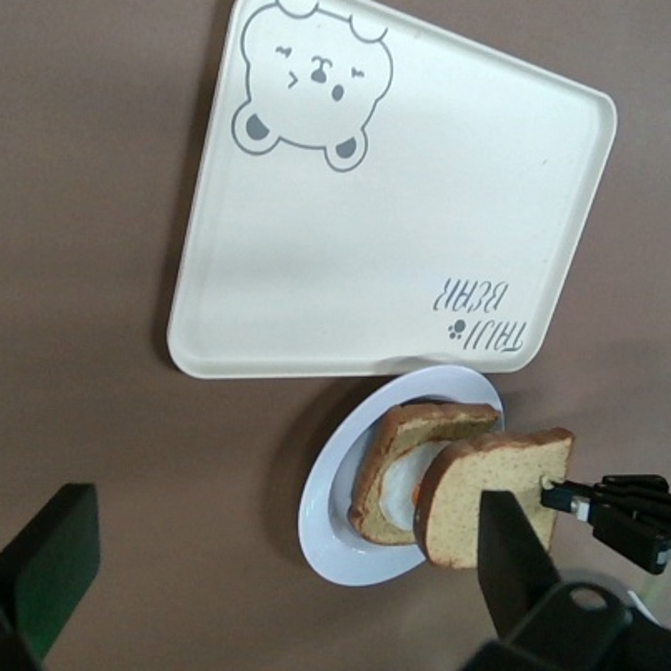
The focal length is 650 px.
### Camera-to-plate near (337, 553) range? Answer in a sentence.
In camera coordinates, the plate near (337, 553) has a depth of 21.5 inches.

### What move do the gripper fingers need, in their own frame, to reach the cream bear-printed tray near (400, 175)? Answer in a sentence.
In the end effector's own frame, reaching the cream bear-printed tray near (400, 175) takes a move of 2.5 inches right, 4.4 inches up and 13.0 inches forward.

### Distance between end-effector fingertips and the toast slice near (412, 430)? Answer in a sentence.
Measured from the fingertips, the toast slice near (412, 430) is 14.6 inches away.

### Please report the up or down distance, in the wrist camera image, between the gripper's pointing line and the plate near (337, 553). Answer in a sentence.
In gripper coordinates, the vertical delta from the gripper's pointing axis to the plate near (337, 553) is 8.0 inches down.

